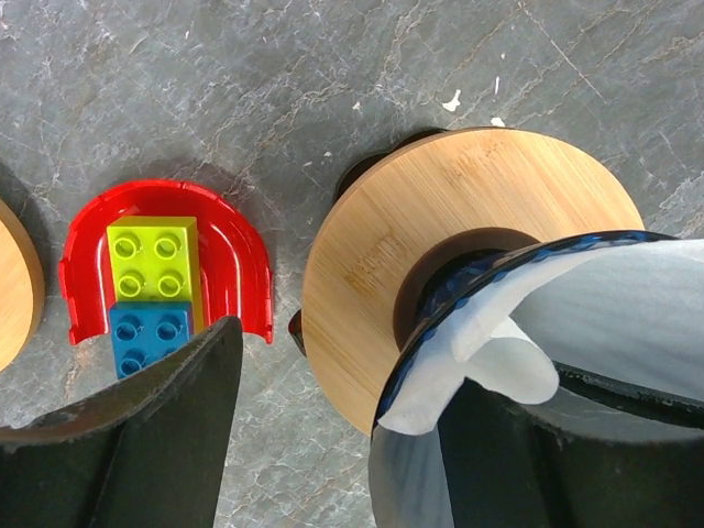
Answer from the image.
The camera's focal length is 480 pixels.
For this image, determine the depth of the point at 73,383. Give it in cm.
25.6 cm.
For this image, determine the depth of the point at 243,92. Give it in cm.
21.8 cm.
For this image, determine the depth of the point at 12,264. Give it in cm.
20.8 cm.
